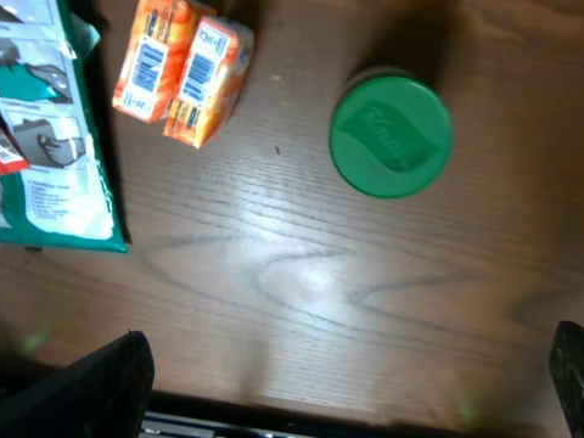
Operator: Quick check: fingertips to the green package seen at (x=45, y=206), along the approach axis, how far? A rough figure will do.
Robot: 20 centimeters
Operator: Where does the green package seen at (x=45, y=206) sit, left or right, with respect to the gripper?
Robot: left
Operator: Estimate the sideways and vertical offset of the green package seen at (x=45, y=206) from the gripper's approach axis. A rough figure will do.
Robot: left: 23 centimeters and down: 5 centimeters
